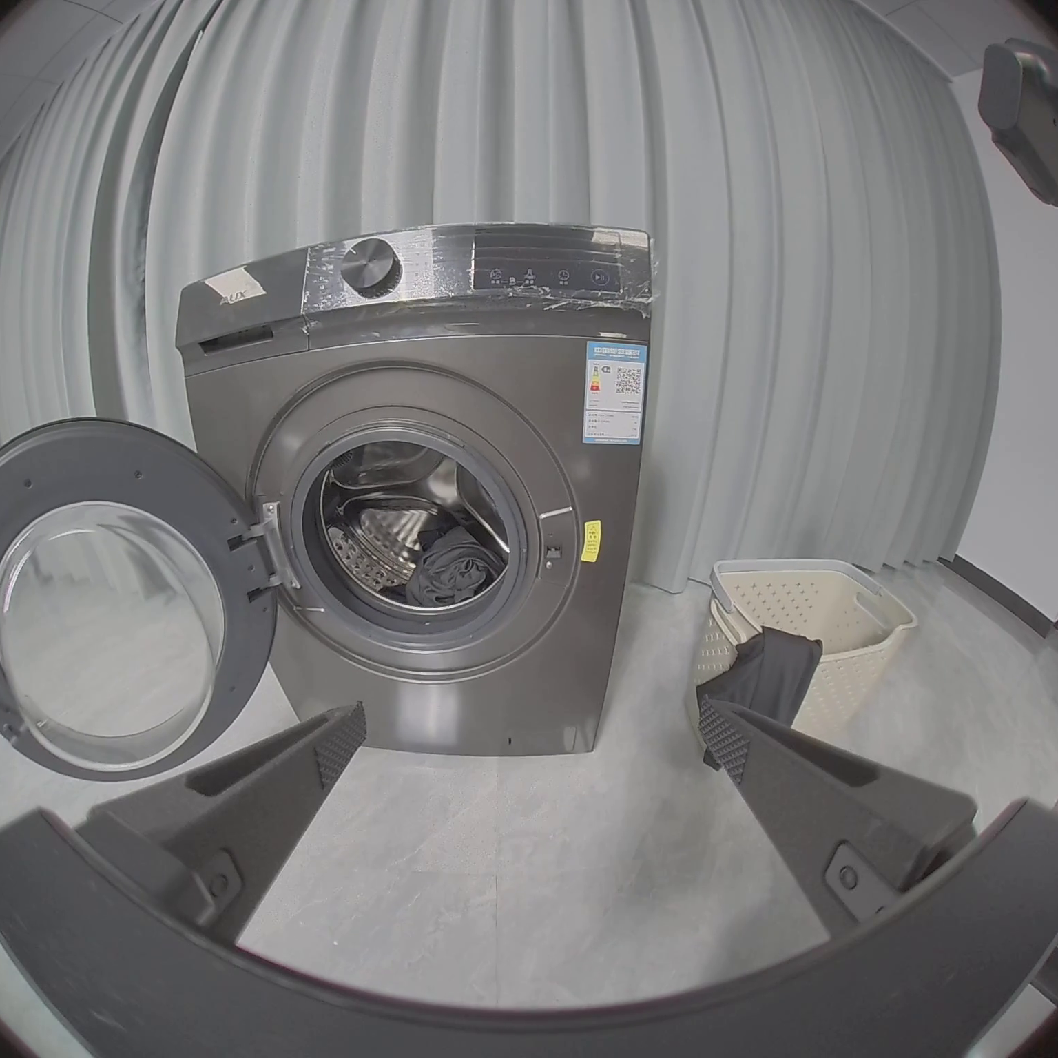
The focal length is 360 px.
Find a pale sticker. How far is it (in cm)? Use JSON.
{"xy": [615, 365], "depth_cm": 35.6}
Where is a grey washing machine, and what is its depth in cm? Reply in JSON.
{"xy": [403, 501], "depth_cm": 74.4}
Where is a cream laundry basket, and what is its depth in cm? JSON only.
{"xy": [835, 604], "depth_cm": 64.2}
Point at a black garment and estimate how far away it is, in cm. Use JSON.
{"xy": [771, 673], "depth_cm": 41.8}
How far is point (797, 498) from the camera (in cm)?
104.7
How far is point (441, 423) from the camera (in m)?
0.391
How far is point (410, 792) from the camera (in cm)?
55.2
